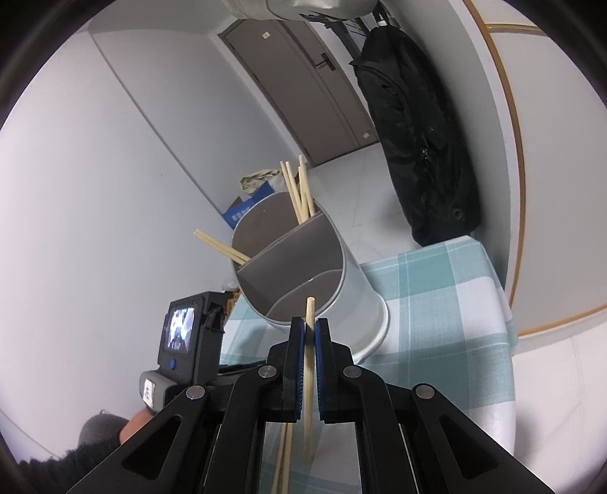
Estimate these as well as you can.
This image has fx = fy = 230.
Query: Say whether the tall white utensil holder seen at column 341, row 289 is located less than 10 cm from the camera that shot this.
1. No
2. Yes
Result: 1.
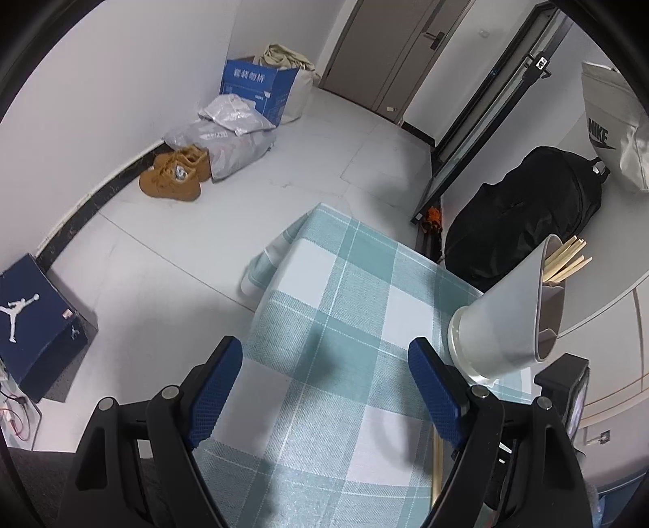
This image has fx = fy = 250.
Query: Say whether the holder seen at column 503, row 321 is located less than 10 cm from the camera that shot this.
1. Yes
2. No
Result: 2.
